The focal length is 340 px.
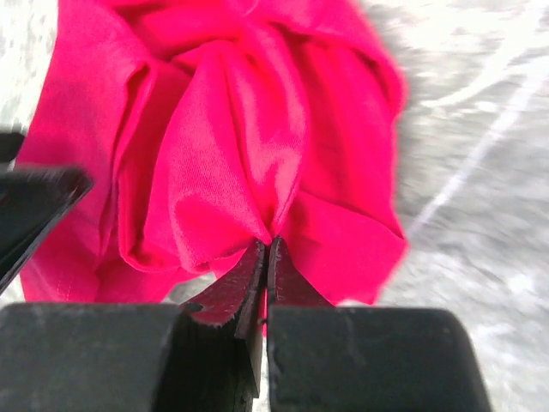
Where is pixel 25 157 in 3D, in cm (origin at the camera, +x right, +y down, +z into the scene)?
(-15.6, -2.9, 20.3)

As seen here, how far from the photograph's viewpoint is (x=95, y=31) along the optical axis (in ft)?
0.538

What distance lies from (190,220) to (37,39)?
0.223m

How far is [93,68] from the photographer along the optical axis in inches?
6.44

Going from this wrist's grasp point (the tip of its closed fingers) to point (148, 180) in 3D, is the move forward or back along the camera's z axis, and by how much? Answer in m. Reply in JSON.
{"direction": "forward", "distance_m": 0.024}

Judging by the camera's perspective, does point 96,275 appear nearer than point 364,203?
No

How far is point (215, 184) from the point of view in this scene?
14.0cm

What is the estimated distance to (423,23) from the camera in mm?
184

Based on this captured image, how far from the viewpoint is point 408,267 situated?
21.6cm

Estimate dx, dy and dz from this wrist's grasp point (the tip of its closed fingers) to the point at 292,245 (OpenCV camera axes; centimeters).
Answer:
(1.1, 0.1, 1.4)

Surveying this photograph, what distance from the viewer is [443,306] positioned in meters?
0.215

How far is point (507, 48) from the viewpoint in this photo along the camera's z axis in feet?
0.579

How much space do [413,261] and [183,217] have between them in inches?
5.79

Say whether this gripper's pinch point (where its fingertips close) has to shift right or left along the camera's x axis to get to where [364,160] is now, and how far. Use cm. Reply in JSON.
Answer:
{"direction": "right", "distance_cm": 4.7}

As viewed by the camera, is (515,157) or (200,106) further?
(515,157)

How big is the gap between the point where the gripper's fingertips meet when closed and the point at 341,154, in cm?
6.0

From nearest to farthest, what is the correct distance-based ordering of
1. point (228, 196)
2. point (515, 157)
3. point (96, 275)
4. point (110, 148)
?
point (228, 196)
point (110, 148)
point (515, 157)
point (96, 275)

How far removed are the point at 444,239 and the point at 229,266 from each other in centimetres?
13.7

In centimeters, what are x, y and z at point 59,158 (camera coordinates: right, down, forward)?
(-12.9, -2.7, 19.4)

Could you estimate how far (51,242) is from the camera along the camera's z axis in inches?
7.80

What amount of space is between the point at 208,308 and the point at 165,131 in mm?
119

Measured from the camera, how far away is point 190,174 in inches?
5.67

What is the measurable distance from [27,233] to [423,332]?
0.556ft

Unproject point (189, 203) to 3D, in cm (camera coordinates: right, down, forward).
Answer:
(-3.9, 0.0, 14.3)

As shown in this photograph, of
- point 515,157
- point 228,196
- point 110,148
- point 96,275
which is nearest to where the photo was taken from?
point 228,196

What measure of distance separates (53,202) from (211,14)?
120 millimetres
